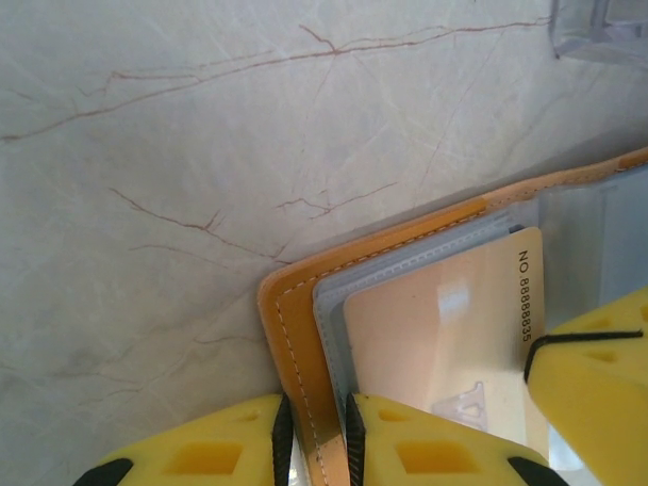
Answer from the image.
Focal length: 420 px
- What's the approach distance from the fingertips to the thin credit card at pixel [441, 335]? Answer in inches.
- approximately 0.4 in
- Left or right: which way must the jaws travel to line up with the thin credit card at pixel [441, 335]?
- right
